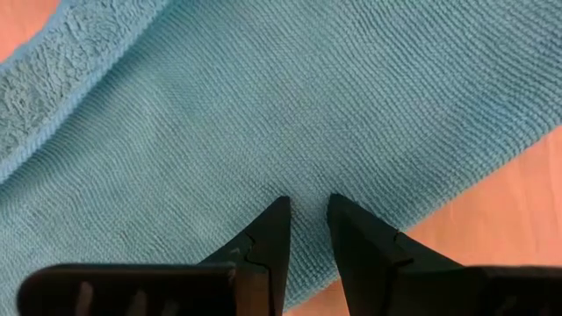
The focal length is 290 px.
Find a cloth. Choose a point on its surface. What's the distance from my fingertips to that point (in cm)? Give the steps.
Where the fingertips would meet: at (309, 210), depth ≈ 11.0 cm
Cloth: at (307, 206), depth ≈ 10.3 cm
Forward = object depth − fingertip depth = 10.3 − 11.0 = -0.7 cm
Right of the fingertips ≈ -0.1 cm
Down from the fingertips ≈ -0.2 cm
Total distance = √(forward² + right² + down²) = √((-0.7)² + (-0.1)² + (-0.2)²) = 0.7 cm
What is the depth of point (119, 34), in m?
0.110
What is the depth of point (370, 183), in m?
0.100
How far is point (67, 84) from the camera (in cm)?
11.2
